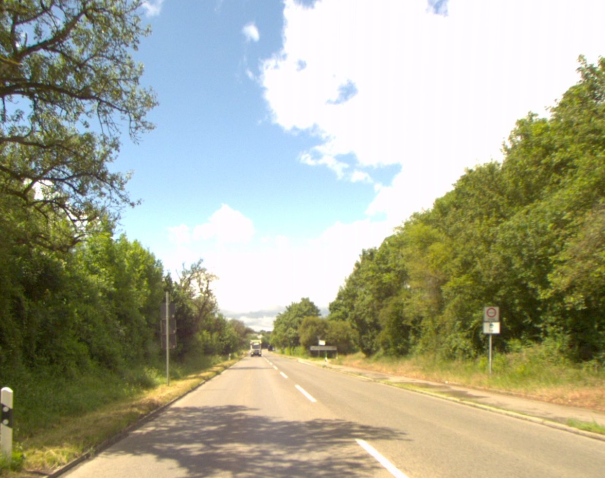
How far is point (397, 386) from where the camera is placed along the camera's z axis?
1977 cm

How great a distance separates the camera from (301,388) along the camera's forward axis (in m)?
17.6

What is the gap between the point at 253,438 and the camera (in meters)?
8.11

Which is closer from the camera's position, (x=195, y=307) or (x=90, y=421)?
(x=90, y=421)

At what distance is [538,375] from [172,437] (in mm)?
13397

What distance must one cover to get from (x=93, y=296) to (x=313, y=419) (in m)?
13.3

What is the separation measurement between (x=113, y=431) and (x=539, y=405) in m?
11.7

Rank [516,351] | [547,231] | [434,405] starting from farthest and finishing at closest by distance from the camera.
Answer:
[516,351]
[547,231]
[434,405]

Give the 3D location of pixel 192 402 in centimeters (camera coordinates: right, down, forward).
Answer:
(-360, 523, 1431)

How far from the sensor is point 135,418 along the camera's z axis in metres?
9.69

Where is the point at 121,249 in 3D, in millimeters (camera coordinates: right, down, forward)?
(-9413, 489, 24039)

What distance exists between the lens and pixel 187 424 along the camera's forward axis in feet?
32.3

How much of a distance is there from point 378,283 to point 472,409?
21.8 metres

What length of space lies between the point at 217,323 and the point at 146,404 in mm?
60141

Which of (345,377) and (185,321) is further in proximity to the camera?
(185,321)

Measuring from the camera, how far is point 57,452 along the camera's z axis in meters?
6.22

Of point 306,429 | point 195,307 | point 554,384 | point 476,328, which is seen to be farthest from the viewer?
point 195,307

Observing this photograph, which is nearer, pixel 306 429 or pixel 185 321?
pixel 306 429

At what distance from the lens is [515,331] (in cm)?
2077

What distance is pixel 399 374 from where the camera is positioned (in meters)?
27.2

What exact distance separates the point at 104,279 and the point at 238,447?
17915 mm

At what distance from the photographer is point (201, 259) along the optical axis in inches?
1590

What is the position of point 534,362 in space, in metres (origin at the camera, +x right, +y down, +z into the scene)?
(8.51, 4.60, 17.69)
